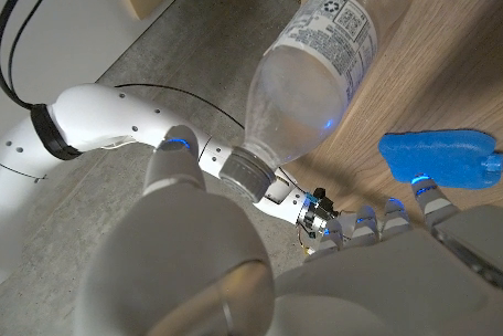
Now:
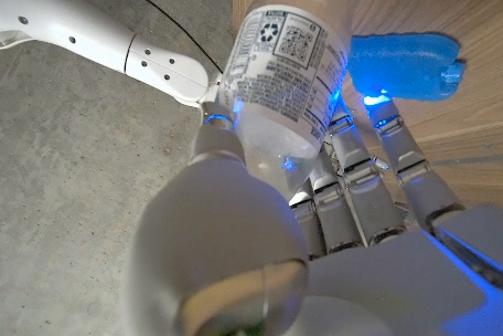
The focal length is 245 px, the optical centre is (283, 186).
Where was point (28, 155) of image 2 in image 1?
[91, 231]
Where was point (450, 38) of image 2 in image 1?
[484, 132]
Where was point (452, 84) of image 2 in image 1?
[495, 173]
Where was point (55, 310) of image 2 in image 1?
out of view
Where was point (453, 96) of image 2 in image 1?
[498, 185]
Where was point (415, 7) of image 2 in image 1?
[446, 109]
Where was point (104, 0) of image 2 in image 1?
[179, 113]
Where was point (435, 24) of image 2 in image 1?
[467, 122]
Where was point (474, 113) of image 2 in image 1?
out of view
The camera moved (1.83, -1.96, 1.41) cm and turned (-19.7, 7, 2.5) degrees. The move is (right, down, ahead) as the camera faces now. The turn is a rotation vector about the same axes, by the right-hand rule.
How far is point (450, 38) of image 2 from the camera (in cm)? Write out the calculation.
Same point in image 1: (484, 132)
Lens distortion: small, but non-square pixels can throw off triangulation
Depth by eye ≈ 25.0 cm
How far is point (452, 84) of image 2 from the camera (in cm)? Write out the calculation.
Same point in image 1: (495, 173)
Lens distortion: small, but non-square pixels can throw off triangulation
Depth by eye ≈ 27.9 cm
